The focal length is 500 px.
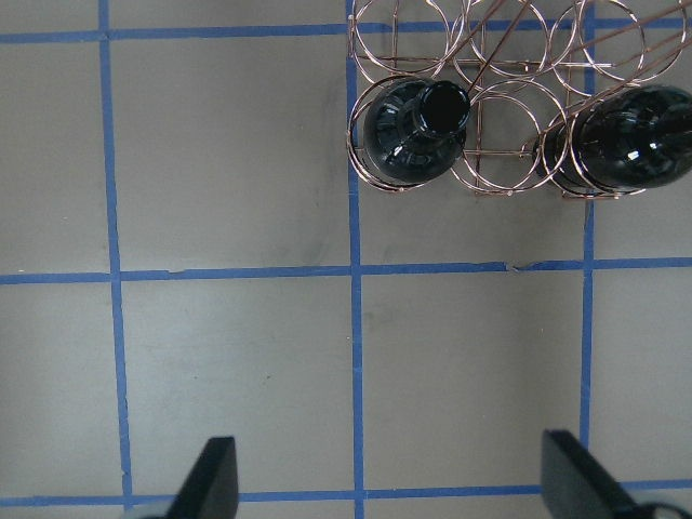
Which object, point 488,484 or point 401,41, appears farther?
point 488,484

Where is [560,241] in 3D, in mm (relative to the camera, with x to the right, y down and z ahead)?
(212, -15, 508)

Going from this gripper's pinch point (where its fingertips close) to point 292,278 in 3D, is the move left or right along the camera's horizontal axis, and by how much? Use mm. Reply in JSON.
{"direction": "left", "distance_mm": 72}

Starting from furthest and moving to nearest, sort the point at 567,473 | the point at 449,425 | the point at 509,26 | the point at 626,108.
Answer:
the point at 449,425 → the point at 509,26 → the point at 626,108 → the point at 567,473

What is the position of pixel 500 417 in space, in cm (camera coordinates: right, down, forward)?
(15.4, 16.9, 52.3)

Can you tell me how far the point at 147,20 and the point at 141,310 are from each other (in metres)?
0.289

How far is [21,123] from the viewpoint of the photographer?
49.5 centimetres

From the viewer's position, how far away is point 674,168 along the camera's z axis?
1.072 feet

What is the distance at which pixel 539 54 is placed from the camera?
0.490m

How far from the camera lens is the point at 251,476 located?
0.527m

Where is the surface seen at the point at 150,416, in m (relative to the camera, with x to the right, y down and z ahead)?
(-0.210, 0.167, 0.521)

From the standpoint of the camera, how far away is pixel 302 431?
1.716ft

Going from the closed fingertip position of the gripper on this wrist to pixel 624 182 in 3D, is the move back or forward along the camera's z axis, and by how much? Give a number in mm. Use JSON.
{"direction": "forward", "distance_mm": 198}

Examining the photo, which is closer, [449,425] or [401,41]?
[401,41]

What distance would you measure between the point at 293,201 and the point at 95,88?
0.736 ft

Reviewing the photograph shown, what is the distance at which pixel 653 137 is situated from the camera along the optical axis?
324mm

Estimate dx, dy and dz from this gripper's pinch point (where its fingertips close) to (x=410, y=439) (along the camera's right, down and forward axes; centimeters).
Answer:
(5.0, 13.2, 36.5)

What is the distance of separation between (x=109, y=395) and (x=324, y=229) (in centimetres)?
28.3

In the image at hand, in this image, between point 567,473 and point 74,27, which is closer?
point 567,473

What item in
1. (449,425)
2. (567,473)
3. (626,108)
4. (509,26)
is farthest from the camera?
(449,425)

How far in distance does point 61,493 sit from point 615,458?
590 mm

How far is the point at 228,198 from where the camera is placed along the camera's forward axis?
0.503 metres

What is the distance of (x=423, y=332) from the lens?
0.515m

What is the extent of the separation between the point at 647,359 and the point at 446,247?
0.795ft

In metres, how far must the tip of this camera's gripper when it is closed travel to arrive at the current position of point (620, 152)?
0.285

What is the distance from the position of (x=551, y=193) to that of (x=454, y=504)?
342 millimetres

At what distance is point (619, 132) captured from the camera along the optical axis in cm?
34.4
